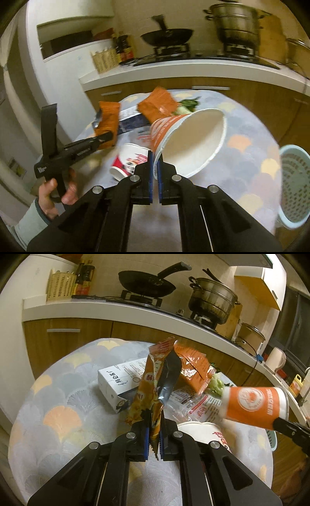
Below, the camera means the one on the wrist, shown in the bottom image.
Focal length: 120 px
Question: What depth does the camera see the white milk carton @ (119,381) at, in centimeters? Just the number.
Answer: 14.9

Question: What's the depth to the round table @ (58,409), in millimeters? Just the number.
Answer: 121

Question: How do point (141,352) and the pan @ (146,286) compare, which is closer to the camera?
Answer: point (141,352)

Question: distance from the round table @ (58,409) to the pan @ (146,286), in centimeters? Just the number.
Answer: 55.8

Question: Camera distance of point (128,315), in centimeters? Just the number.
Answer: 31.0

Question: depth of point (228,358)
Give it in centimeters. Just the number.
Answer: 50.6

